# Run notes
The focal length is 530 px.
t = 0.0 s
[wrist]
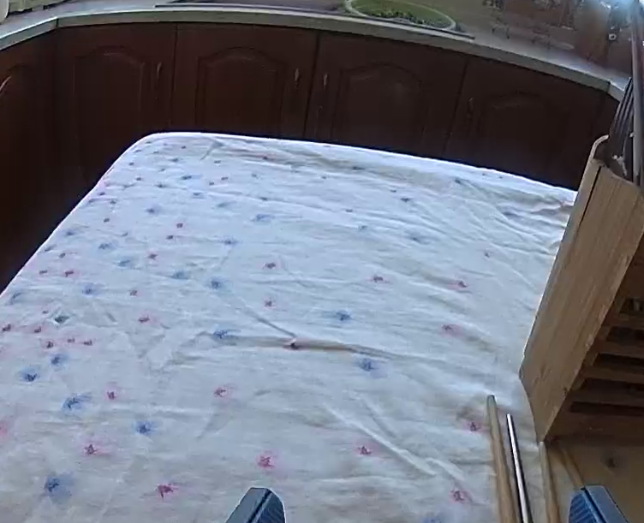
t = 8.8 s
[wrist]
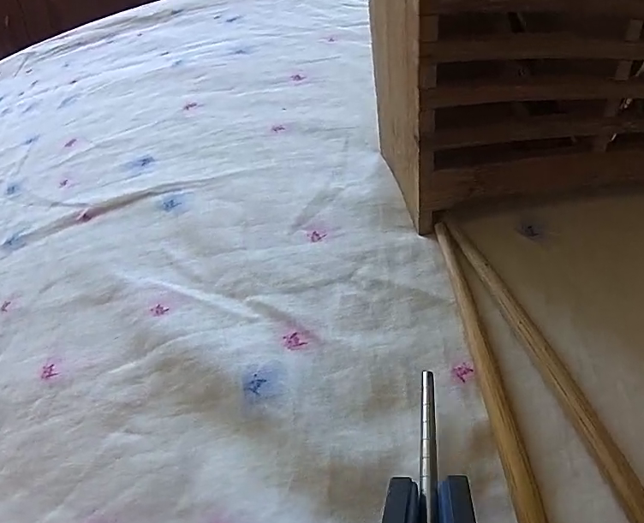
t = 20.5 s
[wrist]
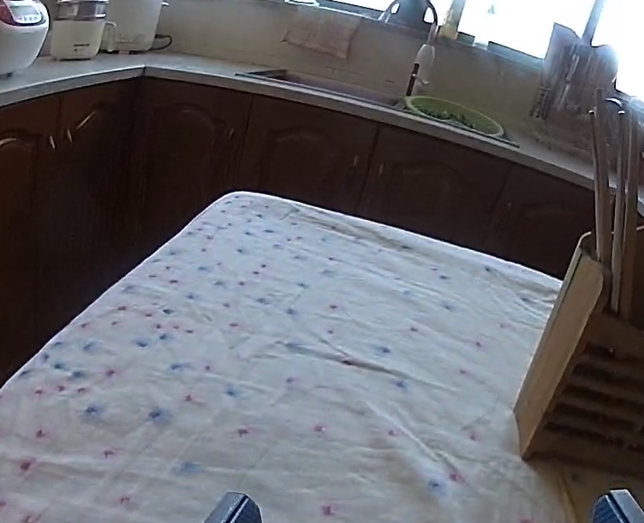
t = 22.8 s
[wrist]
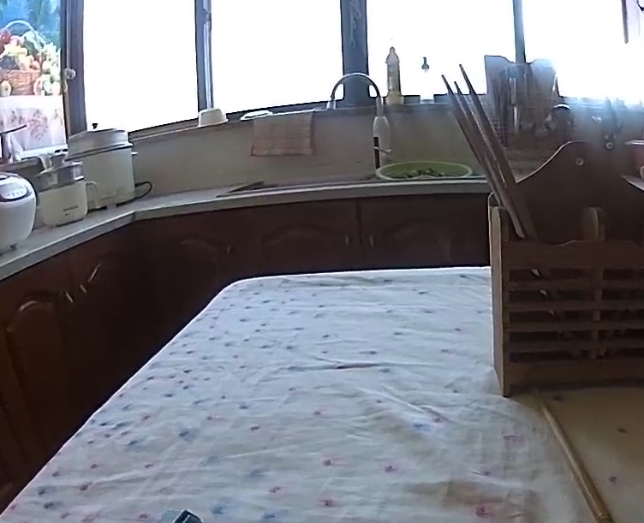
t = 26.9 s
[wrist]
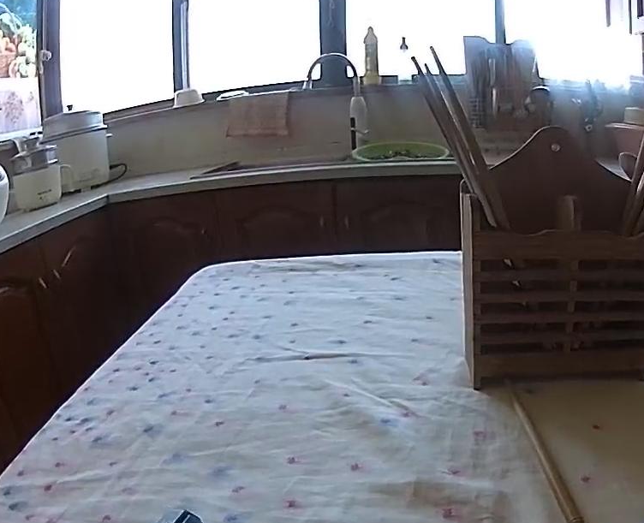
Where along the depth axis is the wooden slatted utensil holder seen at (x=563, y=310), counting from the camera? 33.6 centimetres
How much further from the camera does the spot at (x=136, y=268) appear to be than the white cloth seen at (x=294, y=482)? 130.6 centimetres
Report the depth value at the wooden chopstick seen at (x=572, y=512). 21.8 centimetres
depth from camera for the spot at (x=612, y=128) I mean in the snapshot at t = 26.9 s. 161.4 centimetres
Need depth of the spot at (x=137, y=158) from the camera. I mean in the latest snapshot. 206.6 centimetres
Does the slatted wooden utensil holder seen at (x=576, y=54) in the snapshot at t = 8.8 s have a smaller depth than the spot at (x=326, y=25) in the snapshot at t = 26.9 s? yep
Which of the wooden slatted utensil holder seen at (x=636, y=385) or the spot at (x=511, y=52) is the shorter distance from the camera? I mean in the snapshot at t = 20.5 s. the wooden slatted utensil holder seen at (x=636, y=385)
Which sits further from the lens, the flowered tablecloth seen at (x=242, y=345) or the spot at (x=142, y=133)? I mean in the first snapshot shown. the spot at (x=142, y=133)
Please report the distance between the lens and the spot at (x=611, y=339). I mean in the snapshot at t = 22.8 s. 33.9 centimetres
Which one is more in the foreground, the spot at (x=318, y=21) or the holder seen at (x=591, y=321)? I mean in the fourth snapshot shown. the holder seen at (x=591, y=321)
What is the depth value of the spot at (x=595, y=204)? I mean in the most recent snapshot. 36.6 centimetres
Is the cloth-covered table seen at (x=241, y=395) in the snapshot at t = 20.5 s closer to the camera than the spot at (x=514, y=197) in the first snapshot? yep
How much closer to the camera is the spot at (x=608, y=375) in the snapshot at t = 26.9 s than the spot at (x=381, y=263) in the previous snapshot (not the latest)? 113.6 centimetres
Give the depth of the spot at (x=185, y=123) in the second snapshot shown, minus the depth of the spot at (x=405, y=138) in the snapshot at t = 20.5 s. -107.6 centimetres
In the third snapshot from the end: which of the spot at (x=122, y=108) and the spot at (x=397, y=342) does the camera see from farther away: the spot at (x=122, y=108)
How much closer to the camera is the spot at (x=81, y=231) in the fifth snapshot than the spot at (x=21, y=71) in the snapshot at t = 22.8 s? 47.6 centimetres
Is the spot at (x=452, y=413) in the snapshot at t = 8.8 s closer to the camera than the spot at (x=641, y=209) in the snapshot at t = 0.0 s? yep
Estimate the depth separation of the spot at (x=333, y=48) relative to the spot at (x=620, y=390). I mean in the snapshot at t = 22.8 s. 174.6 centimetres
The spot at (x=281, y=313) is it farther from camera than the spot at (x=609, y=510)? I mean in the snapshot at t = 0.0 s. yep
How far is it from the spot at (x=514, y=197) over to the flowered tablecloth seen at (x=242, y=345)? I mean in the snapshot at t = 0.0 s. 31.5 centimetres
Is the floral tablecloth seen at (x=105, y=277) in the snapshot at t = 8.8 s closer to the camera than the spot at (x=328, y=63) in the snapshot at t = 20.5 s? yep
